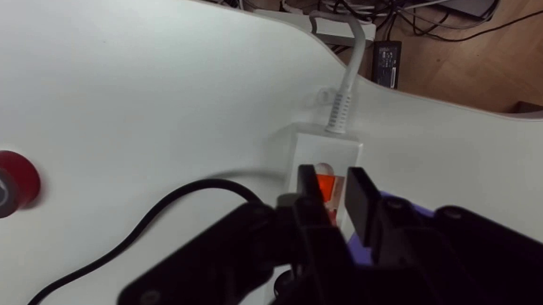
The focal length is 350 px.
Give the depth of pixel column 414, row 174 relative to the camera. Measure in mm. 286
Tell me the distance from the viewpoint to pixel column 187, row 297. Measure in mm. 84
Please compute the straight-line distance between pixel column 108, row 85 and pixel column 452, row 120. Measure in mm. 270
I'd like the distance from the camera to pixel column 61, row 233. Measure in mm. 321
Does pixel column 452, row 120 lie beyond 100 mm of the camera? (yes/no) Yes.
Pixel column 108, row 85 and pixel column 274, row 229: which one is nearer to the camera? pixel column 274, row 229
